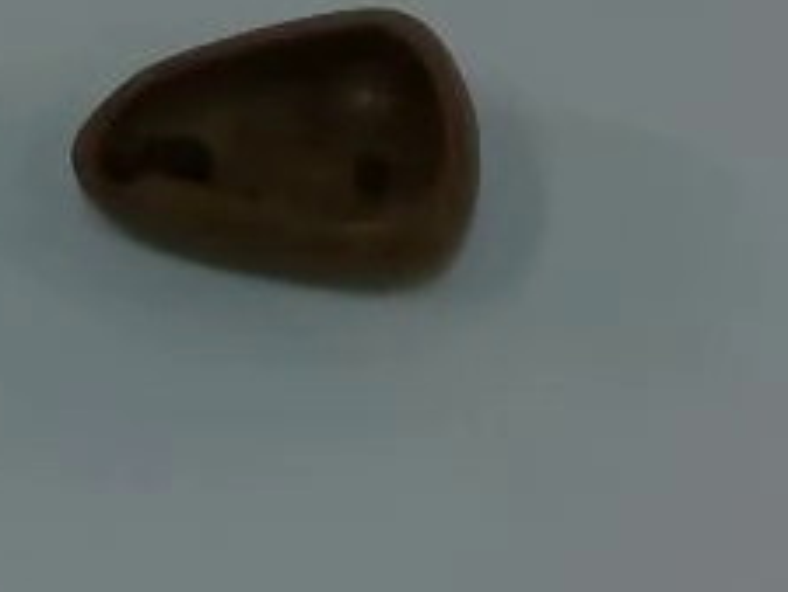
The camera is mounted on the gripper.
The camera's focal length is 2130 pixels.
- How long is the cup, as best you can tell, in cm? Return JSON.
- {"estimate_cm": 9.5}
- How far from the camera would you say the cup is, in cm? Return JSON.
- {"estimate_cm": 51.6}
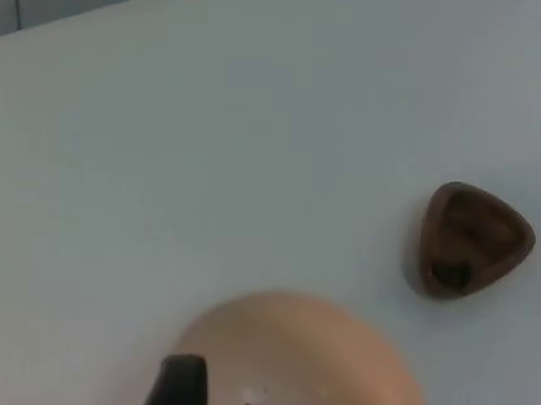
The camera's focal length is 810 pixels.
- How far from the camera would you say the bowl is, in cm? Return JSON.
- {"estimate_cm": 47.5}
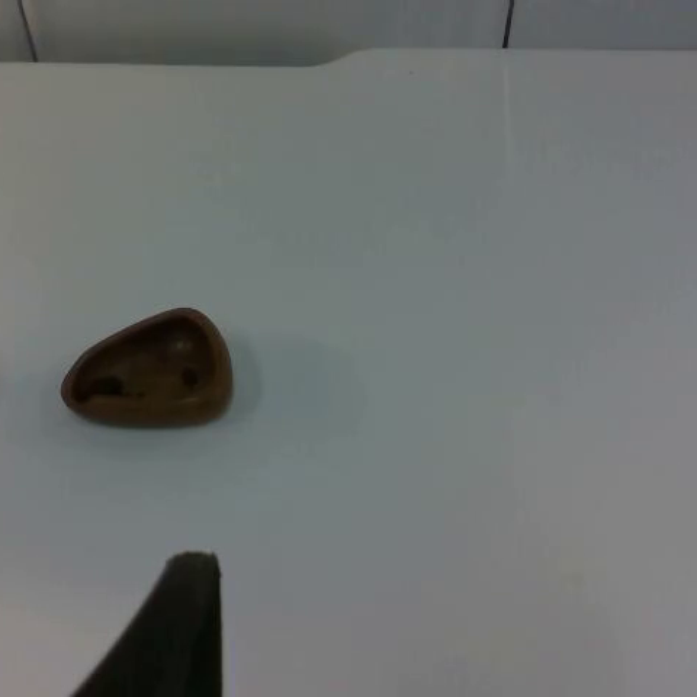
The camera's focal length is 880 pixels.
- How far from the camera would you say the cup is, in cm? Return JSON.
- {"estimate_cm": 50.8}
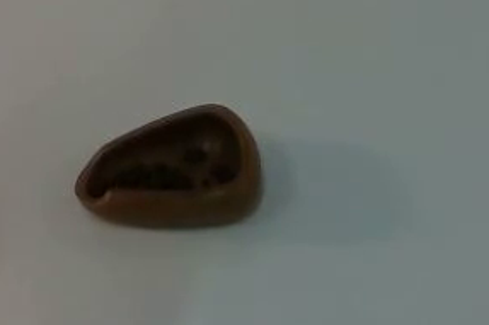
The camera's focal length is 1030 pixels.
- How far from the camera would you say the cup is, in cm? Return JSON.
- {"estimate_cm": 53.1}
